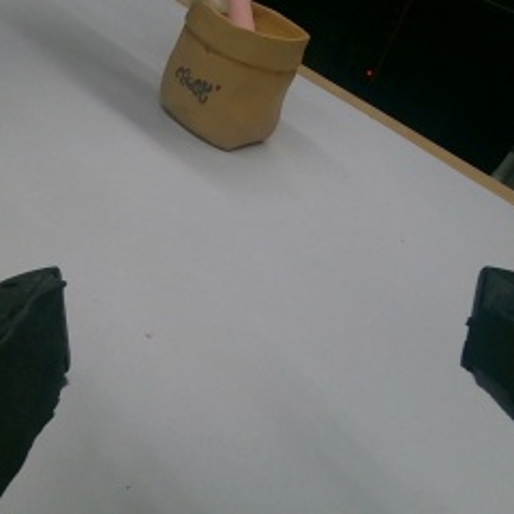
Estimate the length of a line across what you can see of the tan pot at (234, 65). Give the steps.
Real size ~ 7.8 cm
Edges: (174, 51), (286, 94)
Size in pixels = sqrt((286 - 174)**2 + (94 - 51)**2) = 120 px
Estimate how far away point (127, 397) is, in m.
0.159
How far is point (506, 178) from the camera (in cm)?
154.7
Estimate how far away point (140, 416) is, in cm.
15.5
